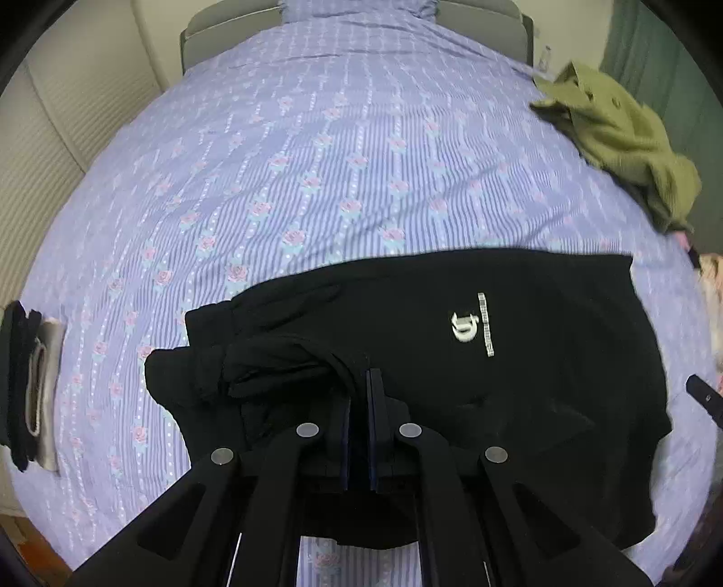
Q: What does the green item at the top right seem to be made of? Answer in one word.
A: Fabric
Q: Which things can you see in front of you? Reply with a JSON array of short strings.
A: ["bed with patterned sheet", "black garment", "green cloth", "folded fabric items", "pillow", "headboard", "gripper"]
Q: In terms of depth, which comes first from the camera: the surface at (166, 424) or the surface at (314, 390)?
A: the surface at (314, 390)
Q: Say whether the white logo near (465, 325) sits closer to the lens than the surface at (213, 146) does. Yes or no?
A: yes
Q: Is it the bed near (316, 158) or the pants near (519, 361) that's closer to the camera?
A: the pants
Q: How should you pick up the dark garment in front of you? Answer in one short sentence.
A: Pinch a free edge of the garment gently and lift it slowly, without catching the sheet underneath.
